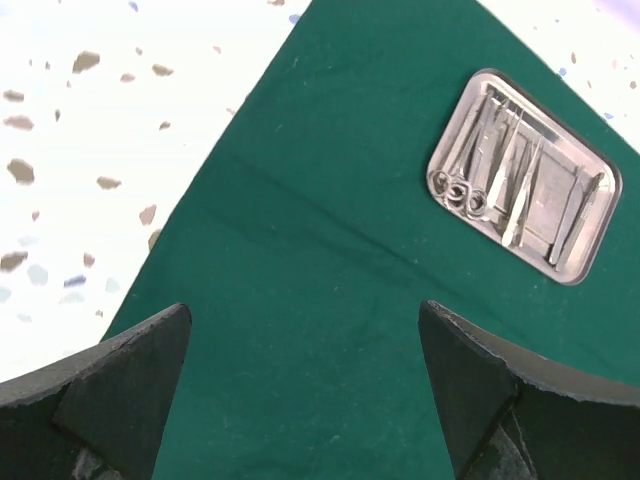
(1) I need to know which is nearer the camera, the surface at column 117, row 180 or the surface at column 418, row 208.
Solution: surface at column 117, row 180
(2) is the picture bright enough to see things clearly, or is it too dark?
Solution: bright enough, well lit
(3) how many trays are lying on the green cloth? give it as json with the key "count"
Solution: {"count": 1}
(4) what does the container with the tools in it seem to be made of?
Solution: shiny silver metal
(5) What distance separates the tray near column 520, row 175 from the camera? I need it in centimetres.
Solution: 43.9
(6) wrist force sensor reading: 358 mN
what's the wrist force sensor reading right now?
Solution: the wrist force sensor reads 358 mN.
